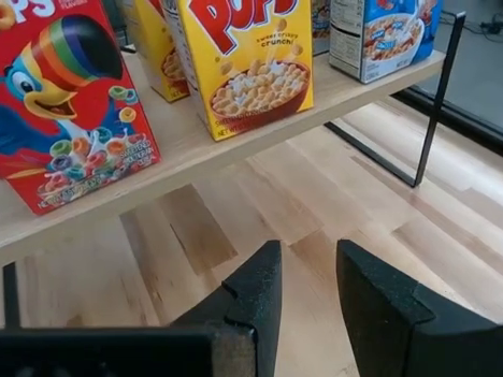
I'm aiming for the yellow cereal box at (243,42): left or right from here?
left
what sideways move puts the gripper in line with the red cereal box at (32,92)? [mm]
left: 120
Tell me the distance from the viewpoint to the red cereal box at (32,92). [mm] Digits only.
152
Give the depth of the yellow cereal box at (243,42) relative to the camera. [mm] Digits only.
189
